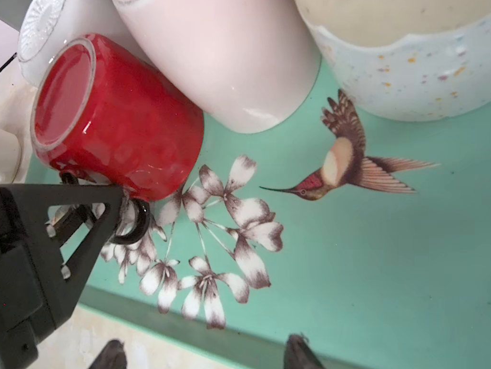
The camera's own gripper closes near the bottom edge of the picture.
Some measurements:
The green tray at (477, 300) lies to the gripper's right.
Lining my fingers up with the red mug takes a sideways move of 0.052 meters to the left.
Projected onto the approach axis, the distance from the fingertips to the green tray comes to 0.031 meters.
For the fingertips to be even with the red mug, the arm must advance 0.115 meters.
